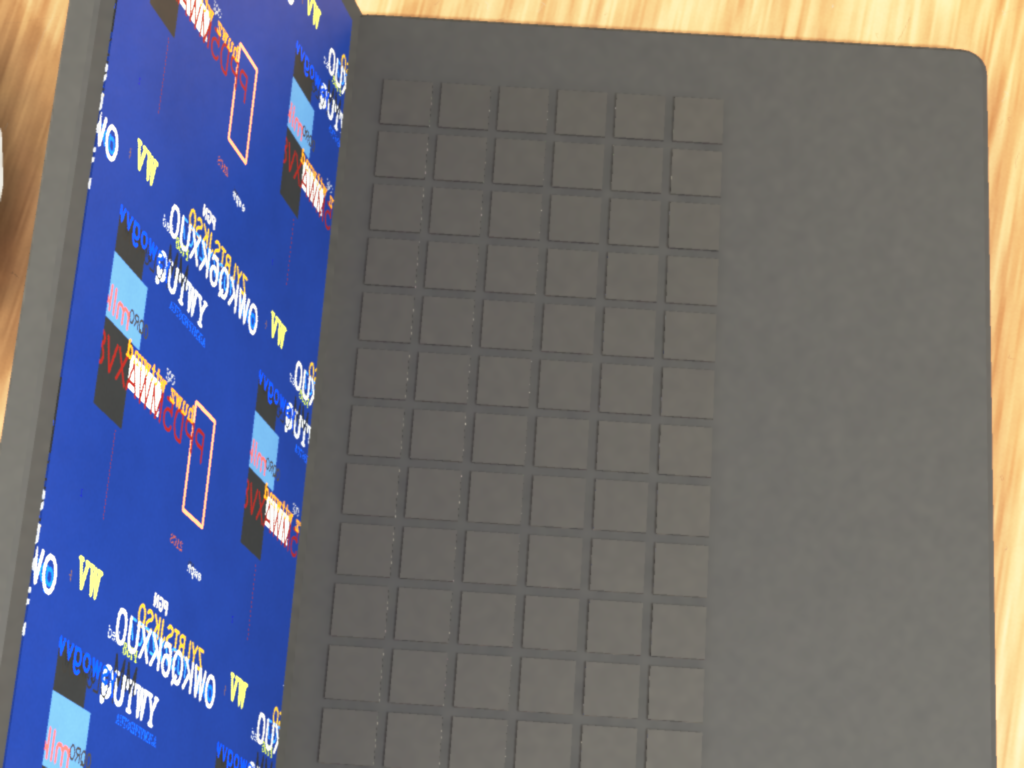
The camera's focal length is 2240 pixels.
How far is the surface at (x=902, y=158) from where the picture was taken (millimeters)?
Close to 725 mm.

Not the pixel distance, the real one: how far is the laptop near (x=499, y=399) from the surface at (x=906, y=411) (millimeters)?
About 126 mm apart.

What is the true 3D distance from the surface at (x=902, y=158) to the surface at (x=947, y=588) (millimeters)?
Somewhere around 144 mm.

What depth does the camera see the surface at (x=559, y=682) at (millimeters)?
The depth is 661 mm.

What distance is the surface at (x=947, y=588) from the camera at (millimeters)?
Its depth is about 673 mm.

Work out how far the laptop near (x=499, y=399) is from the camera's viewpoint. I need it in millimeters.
Close to 693 mm.

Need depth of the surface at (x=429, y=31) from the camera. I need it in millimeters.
Roughly 741 mm.

